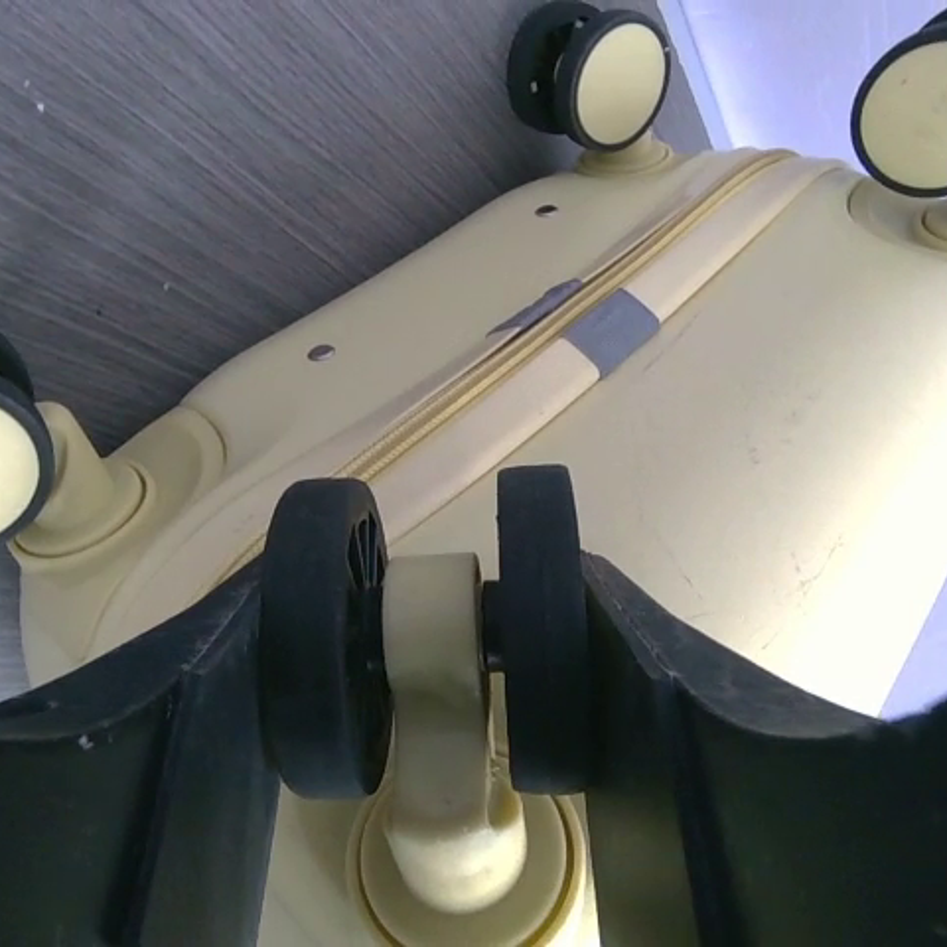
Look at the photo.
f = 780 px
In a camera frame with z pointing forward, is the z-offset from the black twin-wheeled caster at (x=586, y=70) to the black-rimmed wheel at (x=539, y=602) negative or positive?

negative

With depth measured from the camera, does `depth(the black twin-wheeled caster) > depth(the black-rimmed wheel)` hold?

yes

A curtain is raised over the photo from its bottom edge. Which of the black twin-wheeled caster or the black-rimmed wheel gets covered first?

the black-rimmed wheel

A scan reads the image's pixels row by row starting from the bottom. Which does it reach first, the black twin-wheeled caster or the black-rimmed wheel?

the black-rimmed wheel

